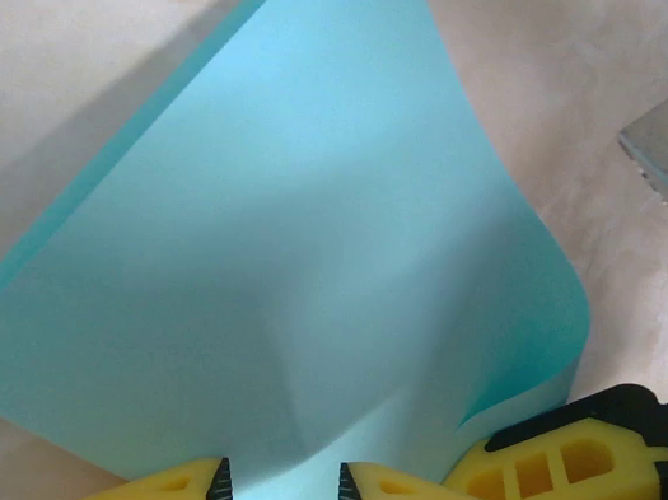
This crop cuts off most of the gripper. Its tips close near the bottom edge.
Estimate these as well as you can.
- Gripper-to-sheet at x=290, y=247 alignment offset, please.
- Right 0.1cm; up 4.1cm
- Approach-axis distance from fingertips to the sheet at x=290, y=247, please.
- About 1.6cm
